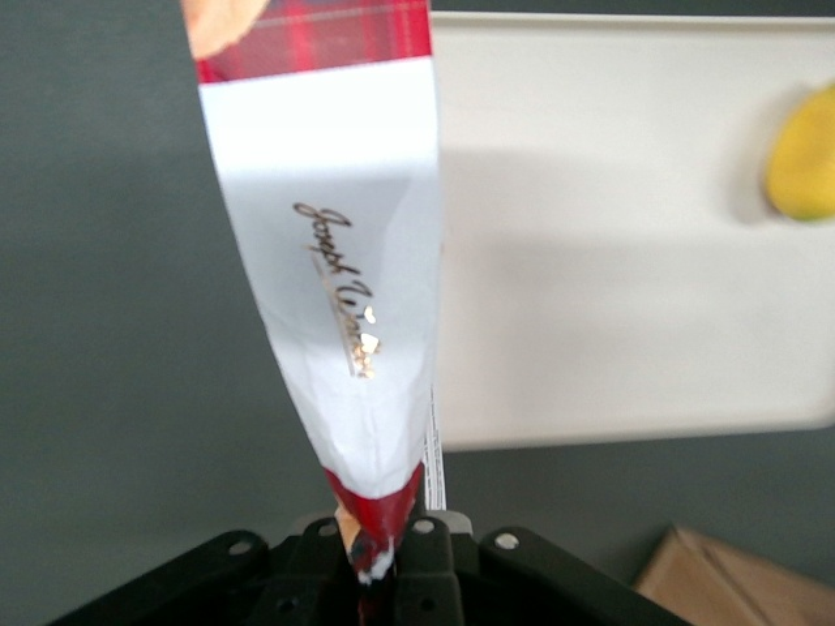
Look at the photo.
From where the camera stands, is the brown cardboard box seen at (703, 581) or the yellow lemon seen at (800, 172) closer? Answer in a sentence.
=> The nearer to the camera, of the brown cardboard box seen at (703, 581) and the yellow lemon seen at (800, 172), is the yellow lemon.
